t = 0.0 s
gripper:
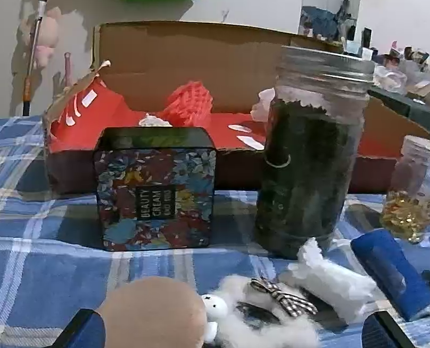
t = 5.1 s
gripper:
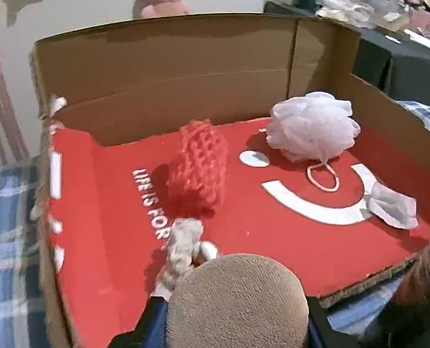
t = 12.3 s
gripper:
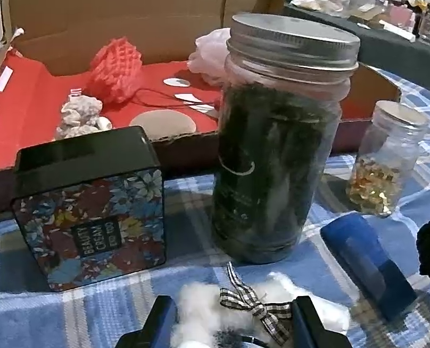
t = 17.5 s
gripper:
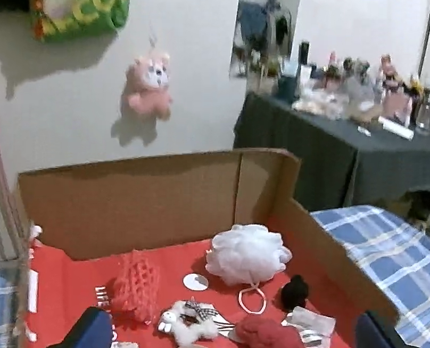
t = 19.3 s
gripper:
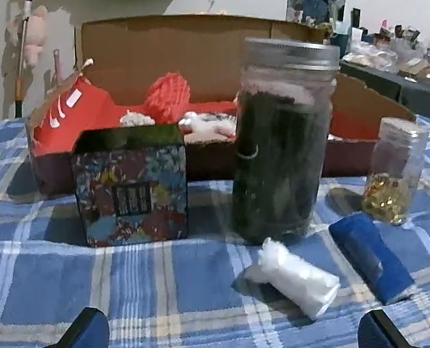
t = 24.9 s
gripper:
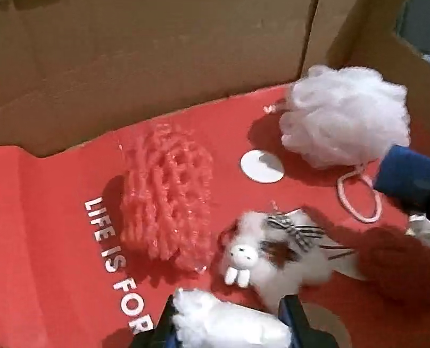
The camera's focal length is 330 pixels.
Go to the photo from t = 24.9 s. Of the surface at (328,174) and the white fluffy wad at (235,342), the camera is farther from the surface at (328,174).
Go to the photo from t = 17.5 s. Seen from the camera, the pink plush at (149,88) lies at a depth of 45 in.
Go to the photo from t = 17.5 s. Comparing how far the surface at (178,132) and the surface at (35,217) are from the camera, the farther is the surface at (178,132).
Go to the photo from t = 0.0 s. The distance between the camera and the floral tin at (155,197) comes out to 7 in.
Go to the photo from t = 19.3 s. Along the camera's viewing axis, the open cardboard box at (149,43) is 17 in out.
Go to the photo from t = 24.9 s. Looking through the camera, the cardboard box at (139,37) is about 8 in away.
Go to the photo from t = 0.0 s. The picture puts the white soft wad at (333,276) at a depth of 6 in.
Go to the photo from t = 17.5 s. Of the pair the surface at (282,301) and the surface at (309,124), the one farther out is the surface at (309,124).
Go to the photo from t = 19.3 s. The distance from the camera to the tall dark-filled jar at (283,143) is 7 in.
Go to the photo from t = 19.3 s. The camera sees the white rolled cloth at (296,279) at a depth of 6 in.
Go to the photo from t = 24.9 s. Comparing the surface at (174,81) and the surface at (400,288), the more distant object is the surface at (174,81).
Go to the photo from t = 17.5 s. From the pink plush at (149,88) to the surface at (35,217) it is 34 in.
